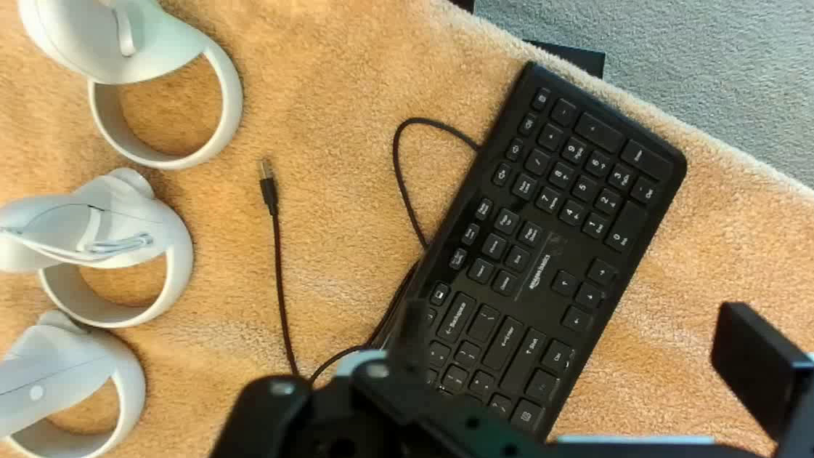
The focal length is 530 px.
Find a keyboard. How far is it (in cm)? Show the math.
Location: (576, 177)
Edges: (449, 208), (619, 298)
Apparent span = sqrt((619 - 449)^2 + (298 - 208)^2) = 192 px
Physical span ≈ 13.7 cm
Distance from the camera = focal length * physical span / apparent span = 530 * 13.7 / 192 = 37.8 cm
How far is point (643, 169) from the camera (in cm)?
37.4
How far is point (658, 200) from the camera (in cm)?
37.7
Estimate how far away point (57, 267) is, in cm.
36.0
